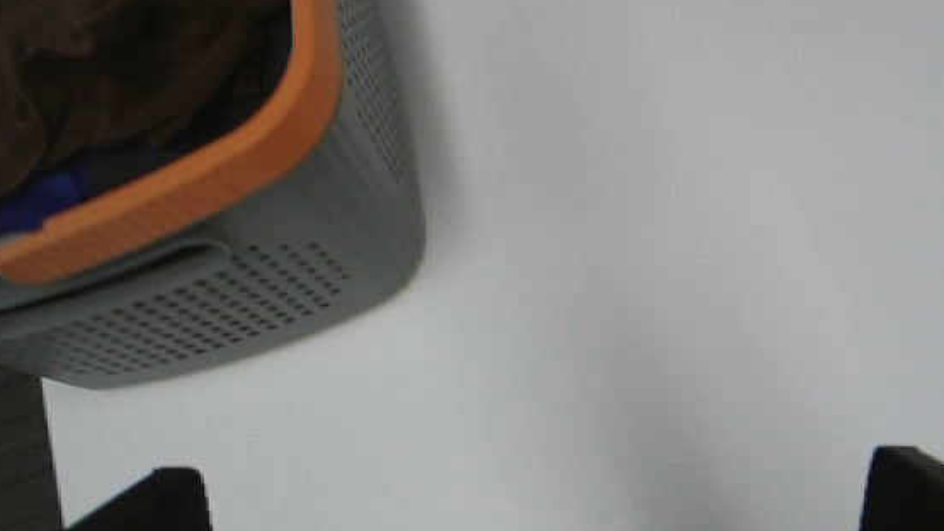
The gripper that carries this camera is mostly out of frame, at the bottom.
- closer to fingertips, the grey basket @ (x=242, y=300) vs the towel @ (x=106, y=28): the grey basket
